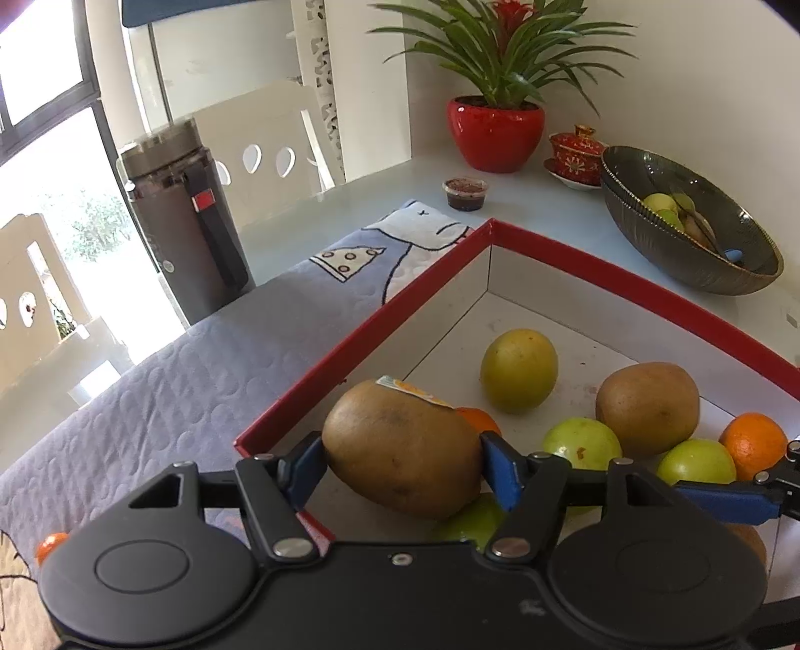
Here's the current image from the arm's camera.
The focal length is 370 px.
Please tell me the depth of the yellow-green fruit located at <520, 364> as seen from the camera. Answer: About 192 mm.
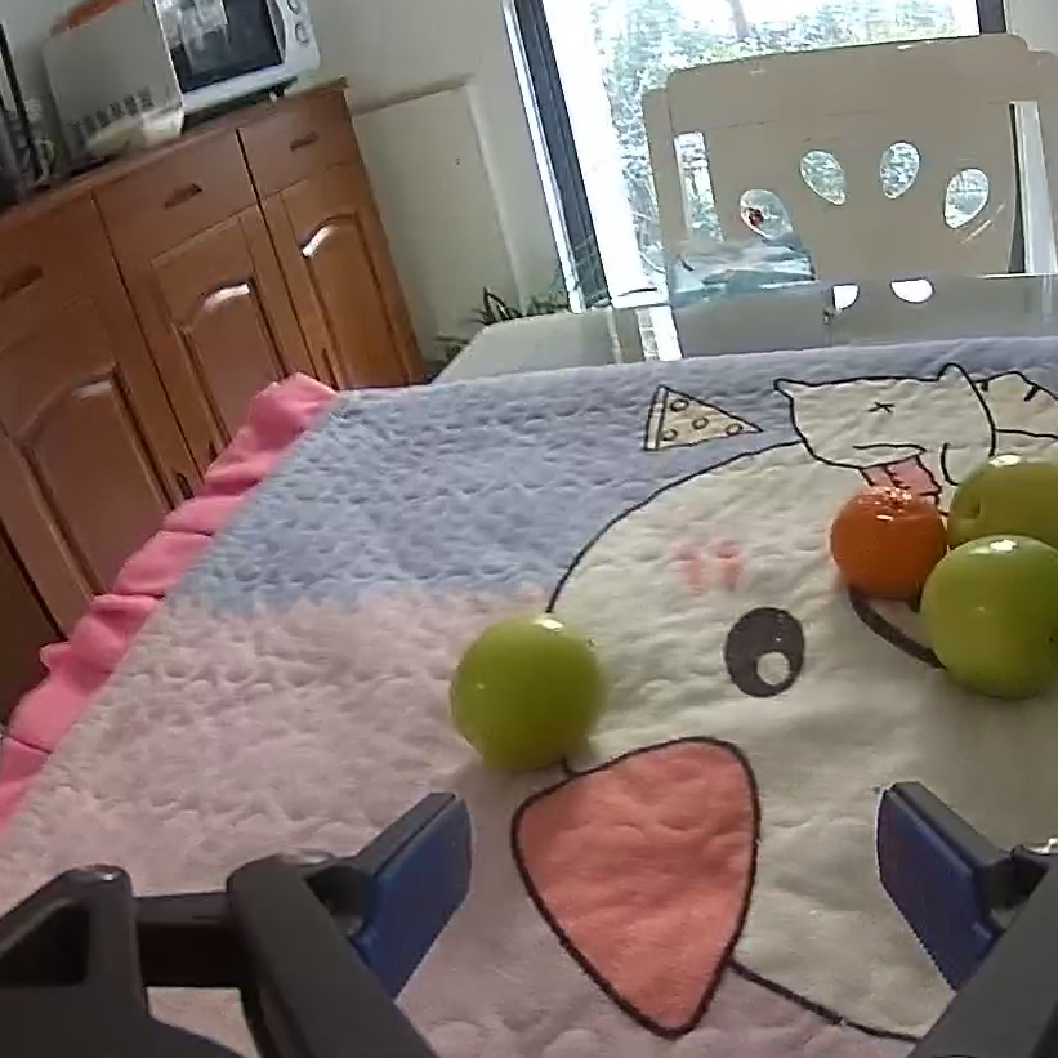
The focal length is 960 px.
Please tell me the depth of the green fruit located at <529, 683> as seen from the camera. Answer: About 281 mm.
